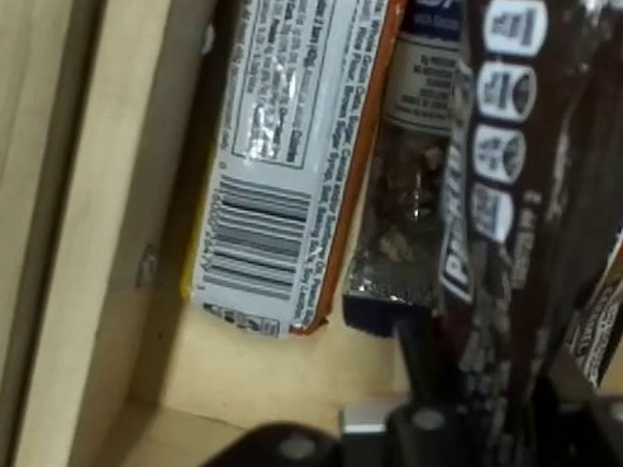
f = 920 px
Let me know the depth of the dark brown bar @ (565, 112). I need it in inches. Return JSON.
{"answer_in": 4.5}
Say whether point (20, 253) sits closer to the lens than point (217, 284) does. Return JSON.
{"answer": true}
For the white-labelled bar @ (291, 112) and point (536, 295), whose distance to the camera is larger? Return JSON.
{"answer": "white-labelled bar @ (291, 112)"}
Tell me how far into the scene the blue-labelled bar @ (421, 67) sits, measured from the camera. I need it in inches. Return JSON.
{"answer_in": 9.5}
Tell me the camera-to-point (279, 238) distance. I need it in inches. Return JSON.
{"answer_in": 9.8}
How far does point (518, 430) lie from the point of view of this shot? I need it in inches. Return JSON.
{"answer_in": 5.4}
